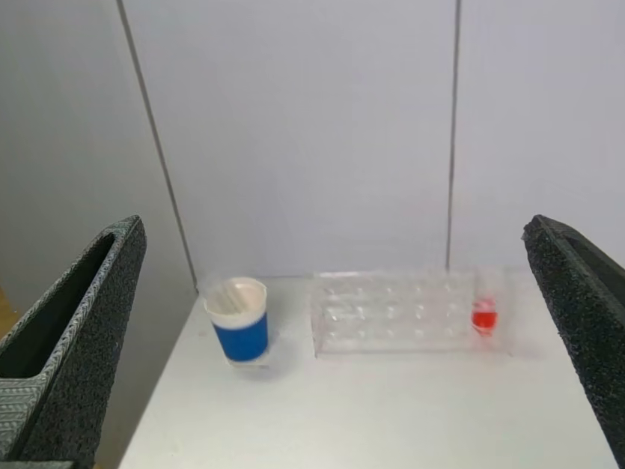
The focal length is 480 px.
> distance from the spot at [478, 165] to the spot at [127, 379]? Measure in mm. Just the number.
847
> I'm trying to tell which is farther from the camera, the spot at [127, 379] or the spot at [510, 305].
spot at [127, 379]
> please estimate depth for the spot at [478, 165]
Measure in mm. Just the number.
660
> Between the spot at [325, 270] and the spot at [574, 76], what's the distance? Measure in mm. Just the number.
427
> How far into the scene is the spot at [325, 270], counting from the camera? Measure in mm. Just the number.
777
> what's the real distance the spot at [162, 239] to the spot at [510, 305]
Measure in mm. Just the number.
549
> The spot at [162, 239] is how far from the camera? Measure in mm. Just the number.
804
